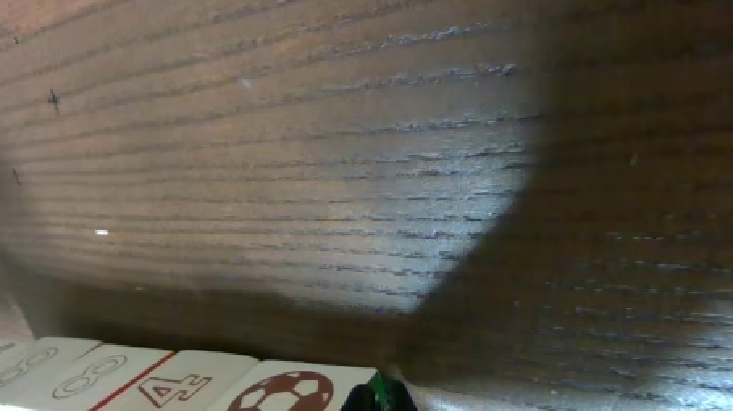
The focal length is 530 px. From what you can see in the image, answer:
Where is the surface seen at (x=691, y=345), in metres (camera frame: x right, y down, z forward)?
(0.046, 0.020, 0.072)

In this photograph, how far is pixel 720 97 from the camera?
62 millimetres

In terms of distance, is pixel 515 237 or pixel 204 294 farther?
pixel 204 294

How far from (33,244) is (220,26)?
0.11 meters

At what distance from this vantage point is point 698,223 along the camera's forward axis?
2.64 inches

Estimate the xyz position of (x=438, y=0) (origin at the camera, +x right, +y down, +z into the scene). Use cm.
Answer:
(1.0, -2.9, 7.6)

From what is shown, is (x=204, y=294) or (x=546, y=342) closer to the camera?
(x=546, y=342)

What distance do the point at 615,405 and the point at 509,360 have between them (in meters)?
0.02

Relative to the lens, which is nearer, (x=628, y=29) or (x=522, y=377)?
(x=628, y=29)

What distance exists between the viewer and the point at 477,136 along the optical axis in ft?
0.26

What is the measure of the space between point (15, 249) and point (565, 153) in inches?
6.79

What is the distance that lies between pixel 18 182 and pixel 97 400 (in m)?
0.08

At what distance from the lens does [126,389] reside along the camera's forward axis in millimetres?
118

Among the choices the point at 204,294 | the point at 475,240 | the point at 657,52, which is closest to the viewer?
the point at 657,52

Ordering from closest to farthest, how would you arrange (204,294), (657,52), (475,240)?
(657,52)
(475,240)
(204,294)

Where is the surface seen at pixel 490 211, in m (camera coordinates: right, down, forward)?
(0.019, 0.001, 0.081)

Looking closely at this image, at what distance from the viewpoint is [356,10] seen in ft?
0.27

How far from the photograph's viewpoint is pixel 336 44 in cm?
8.6

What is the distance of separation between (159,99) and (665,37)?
9.3cm

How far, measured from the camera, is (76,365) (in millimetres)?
135

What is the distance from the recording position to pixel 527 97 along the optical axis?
73 mm

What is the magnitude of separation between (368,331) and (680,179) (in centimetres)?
6.0

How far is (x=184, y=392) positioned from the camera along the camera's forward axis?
0.365 feet
